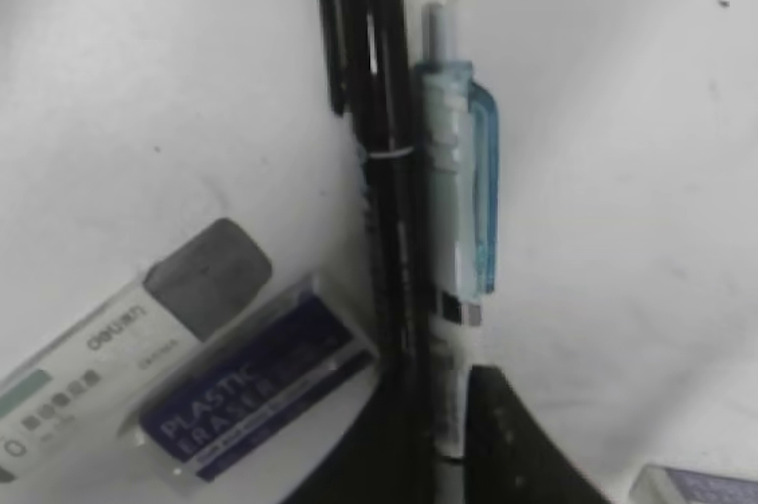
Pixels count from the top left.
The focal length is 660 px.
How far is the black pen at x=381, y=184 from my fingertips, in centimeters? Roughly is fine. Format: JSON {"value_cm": 5}
